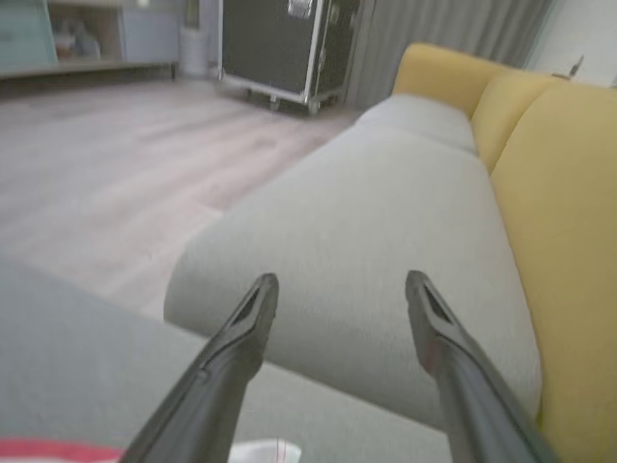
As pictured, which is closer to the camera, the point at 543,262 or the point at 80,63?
the point at 543,262

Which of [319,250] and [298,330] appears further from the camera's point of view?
[319,250]

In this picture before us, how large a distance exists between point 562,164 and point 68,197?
1.43m

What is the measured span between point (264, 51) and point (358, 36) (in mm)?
1125

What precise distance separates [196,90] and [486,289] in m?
2.63

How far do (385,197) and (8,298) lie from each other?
1.926ft

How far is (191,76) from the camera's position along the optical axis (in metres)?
2.92

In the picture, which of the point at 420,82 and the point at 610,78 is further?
the point at 420,82

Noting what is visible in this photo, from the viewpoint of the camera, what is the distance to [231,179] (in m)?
1.42

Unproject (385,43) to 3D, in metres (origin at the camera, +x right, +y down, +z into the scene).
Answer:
(0.695, -1.690, 2.920)

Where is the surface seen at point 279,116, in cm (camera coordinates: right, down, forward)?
(-19.9, -81.7, 237.1)

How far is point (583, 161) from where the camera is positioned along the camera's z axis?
0.55 m

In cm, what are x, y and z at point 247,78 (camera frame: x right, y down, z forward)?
(-43.2, -108.6, 239.7)

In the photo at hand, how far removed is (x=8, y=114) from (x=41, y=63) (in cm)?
35.8

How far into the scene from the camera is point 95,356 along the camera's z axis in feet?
0.90

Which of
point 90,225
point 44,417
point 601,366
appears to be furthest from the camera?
point 90,225

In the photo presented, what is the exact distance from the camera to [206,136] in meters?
1.80

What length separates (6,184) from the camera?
1.13 meters

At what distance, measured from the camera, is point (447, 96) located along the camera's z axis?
2.16 m

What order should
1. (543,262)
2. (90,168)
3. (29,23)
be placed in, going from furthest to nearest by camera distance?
(29,23) > (90,168) > (543,262)

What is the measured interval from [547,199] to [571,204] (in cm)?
10.8

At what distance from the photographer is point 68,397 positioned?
9.37 inches

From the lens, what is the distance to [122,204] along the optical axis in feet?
3.74
